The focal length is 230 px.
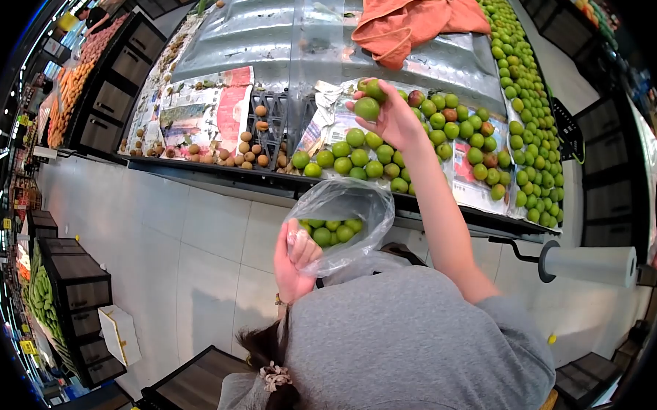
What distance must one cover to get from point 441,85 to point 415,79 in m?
0.066

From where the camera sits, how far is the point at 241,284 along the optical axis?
1496 mm

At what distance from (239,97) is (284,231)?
0.407 m

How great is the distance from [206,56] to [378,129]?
0.565 m

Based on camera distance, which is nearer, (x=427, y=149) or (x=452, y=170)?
(x=427, y=149)

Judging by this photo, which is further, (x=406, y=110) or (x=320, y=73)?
(x=320, y=73)

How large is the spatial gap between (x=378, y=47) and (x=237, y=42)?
38.2cm

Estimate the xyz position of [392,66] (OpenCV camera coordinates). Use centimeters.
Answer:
(13.9, -30.2, 41.2)

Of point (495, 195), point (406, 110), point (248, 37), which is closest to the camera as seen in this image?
point (406, 110)

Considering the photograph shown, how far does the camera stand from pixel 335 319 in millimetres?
217

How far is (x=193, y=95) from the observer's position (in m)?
0.530

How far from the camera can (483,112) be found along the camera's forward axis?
40.8 cm

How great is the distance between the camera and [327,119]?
18.96 inches

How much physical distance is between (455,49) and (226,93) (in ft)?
1.967

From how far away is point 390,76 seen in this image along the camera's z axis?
17.86 inches

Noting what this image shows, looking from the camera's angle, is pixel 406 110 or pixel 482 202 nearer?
pixel 406 110

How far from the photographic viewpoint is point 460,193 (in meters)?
0.428

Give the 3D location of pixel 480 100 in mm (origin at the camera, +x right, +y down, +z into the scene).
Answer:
(377, -259, 425)

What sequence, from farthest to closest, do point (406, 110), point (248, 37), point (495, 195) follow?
point (248, 37) → point (495, 195) → point (406, 110)

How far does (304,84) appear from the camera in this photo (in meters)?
0.491

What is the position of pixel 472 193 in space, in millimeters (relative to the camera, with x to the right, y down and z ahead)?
(319, -26, 429)

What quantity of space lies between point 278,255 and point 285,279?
3.7 centimetres

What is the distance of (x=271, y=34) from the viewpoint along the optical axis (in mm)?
451
